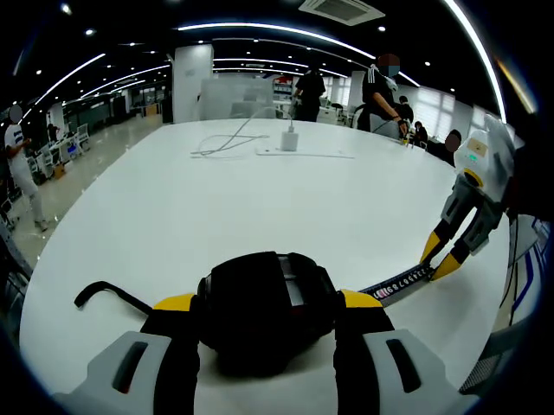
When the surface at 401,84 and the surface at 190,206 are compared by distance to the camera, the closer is the surface at 190,206.
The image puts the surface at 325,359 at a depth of 11 cm.
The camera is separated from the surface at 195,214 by 24 cm.
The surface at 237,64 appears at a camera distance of 461 cm.
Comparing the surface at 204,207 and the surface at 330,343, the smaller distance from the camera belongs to the surface at 330,343.
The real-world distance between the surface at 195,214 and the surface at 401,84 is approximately 674 cm.
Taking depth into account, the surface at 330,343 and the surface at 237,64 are 682 cm apart.
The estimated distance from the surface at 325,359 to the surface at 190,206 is 26 cm.
